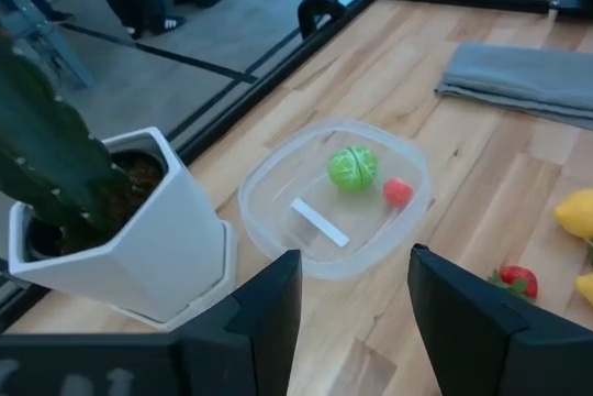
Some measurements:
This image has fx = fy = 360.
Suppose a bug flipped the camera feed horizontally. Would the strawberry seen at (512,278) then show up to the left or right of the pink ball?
Left.
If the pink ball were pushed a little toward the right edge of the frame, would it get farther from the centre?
Yes.
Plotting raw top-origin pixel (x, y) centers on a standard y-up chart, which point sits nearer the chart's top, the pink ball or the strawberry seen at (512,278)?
The strawberry.
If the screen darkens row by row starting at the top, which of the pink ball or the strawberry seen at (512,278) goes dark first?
The pink ball.
